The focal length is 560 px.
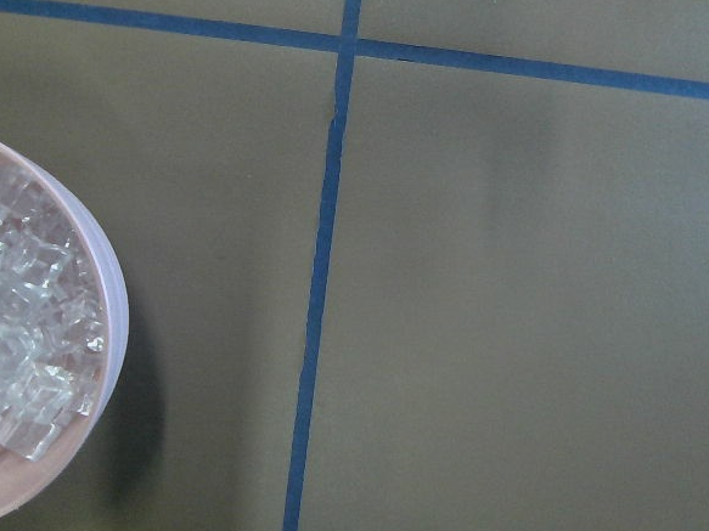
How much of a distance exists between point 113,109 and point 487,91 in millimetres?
231

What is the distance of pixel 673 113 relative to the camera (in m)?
0.347

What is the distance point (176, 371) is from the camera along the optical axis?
36.2 centimetres

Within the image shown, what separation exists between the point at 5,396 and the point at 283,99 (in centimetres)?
22.9

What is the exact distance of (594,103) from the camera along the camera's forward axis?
0.347 meters

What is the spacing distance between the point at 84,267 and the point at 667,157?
350mm

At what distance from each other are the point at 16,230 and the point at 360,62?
0.708 ft

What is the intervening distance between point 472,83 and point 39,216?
0.259 metres

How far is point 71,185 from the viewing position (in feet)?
1.156

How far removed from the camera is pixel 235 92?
348mm

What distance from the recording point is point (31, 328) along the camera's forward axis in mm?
301

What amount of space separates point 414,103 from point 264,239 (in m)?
0.126

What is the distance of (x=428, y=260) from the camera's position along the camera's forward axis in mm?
355

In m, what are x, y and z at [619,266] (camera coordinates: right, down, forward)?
(0.168, 0.001, 0.355)

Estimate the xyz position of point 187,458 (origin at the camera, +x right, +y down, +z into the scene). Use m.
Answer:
(-0.108, 0.125, 0.366)

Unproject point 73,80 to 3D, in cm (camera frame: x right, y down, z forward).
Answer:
(-17.3, -11.4, 34.8)

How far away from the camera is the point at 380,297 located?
0.358 m

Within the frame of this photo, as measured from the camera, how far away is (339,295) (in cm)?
35.8
